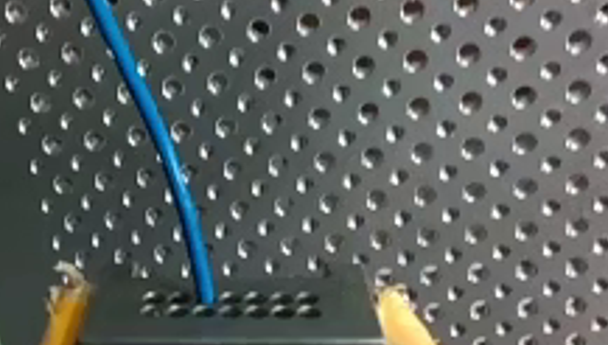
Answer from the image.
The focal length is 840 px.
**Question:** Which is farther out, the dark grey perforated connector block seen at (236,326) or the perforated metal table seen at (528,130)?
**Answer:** the perforated metal table

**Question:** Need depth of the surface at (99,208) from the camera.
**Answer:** 15.0in

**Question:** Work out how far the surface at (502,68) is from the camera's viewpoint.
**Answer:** 13.5in

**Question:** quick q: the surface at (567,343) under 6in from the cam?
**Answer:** no

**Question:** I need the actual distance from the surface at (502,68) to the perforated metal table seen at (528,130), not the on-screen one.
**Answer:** 1.1in

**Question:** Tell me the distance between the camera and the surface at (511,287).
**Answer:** 15.1in

